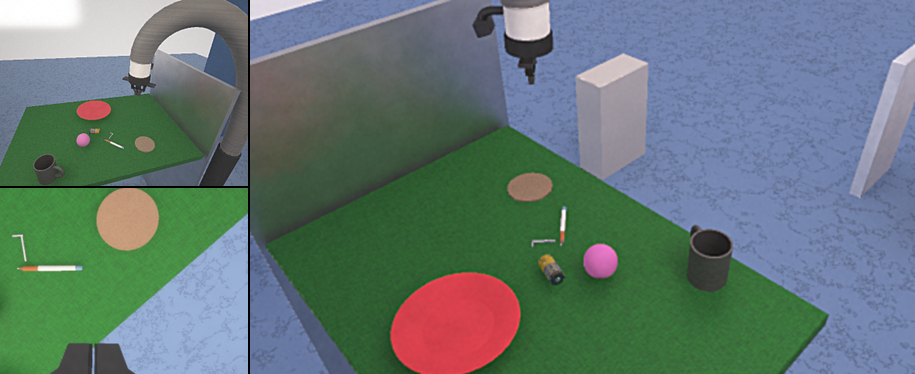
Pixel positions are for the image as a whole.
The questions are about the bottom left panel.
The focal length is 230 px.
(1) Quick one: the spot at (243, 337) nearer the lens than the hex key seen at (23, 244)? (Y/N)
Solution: N.
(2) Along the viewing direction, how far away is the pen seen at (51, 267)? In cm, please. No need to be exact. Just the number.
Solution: 34
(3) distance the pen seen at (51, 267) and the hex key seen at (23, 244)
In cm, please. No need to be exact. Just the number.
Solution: 6
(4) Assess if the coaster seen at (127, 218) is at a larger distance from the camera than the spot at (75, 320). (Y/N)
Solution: N.
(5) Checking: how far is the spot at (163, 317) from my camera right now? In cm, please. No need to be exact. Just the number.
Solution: 141
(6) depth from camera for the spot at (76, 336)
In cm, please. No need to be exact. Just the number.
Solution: 40
